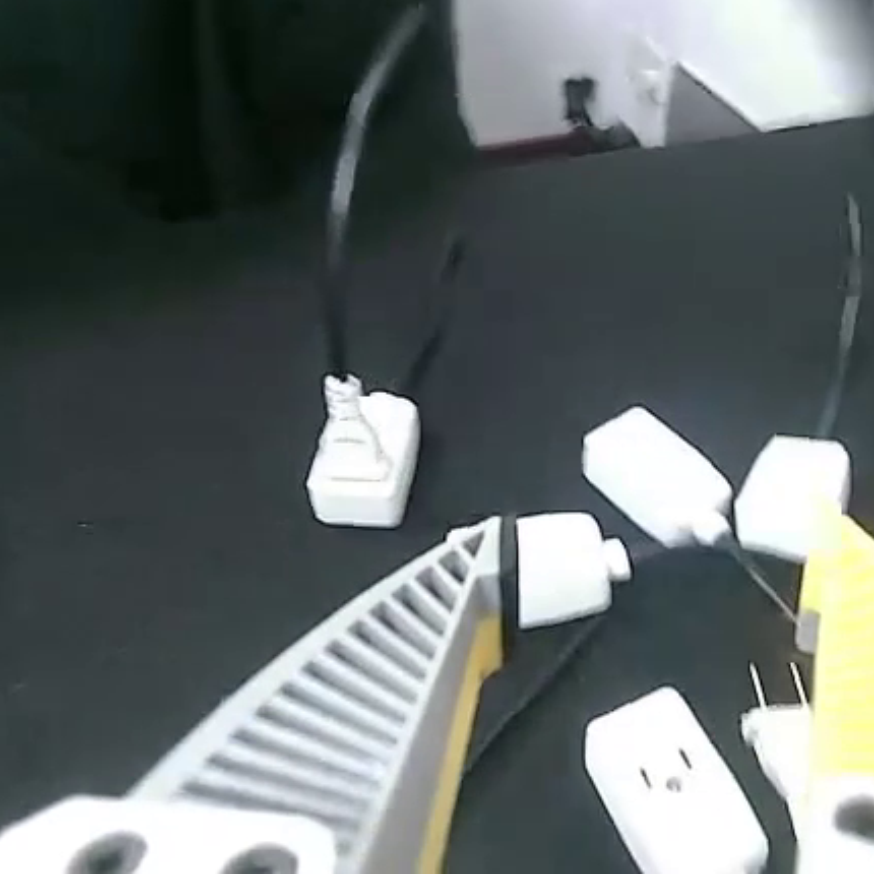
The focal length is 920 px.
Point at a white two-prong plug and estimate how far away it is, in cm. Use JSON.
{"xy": [366, 456], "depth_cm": 30.7}
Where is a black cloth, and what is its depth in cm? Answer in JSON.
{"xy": [131, 549], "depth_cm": 31.2}
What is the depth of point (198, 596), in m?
0.30
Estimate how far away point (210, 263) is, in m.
0.43
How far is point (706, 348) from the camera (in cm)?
38.1
